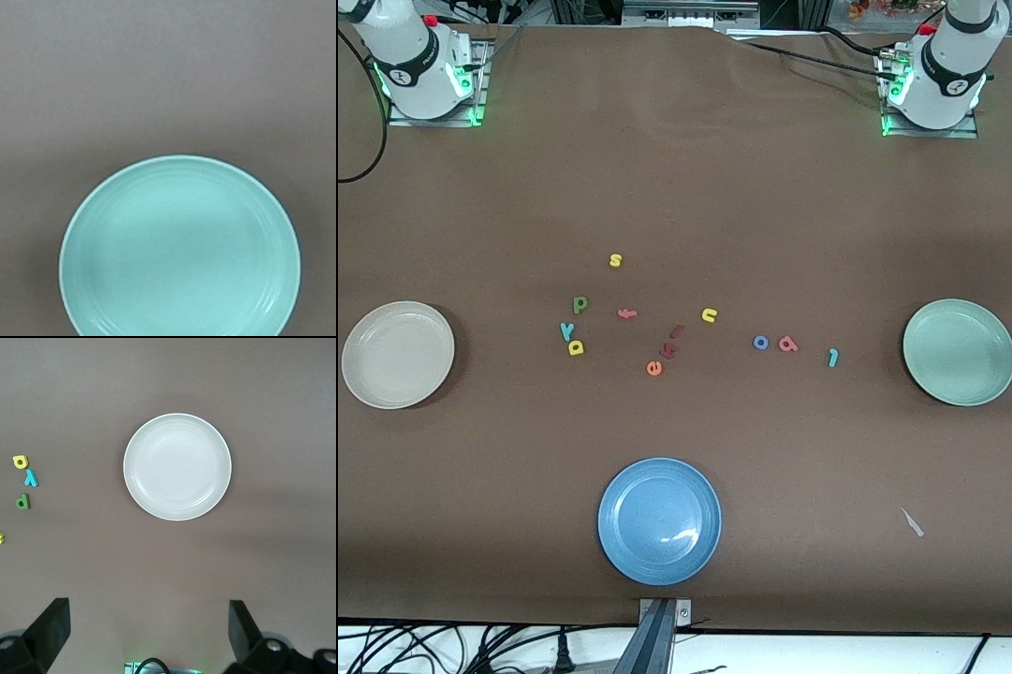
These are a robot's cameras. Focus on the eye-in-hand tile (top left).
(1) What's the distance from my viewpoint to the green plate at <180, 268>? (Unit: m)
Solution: Depth: 0.518 meters.
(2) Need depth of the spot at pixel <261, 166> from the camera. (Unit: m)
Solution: About 0.513 meters.
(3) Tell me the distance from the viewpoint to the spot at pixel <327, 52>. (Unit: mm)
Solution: 499 millimeters, roughly.
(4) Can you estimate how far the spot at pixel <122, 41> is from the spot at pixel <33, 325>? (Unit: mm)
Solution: ~257 millimeters
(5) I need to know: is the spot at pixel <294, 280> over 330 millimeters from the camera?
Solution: yes
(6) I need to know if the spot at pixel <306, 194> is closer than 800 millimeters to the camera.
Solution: yes
